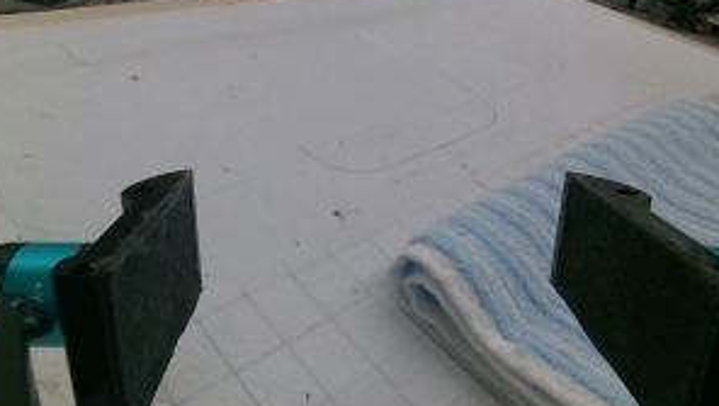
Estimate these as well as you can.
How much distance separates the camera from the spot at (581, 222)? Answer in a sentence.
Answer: From the viewpoint of this photo, the spot at (581, 222) is 97 mm away.
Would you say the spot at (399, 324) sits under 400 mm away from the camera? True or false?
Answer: true
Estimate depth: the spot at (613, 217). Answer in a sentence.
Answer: Relative to the camera, the spot at (613, 217) sits at a depth of 88 mm.
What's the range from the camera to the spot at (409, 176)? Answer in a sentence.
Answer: The distance between the camera and the spot at (409, 176) comes out to 268 mm.
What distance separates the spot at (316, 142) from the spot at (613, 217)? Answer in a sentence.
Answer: The distance separating the spot at (316, 142) and the spot at (613, 217) is roughly 202 mm.
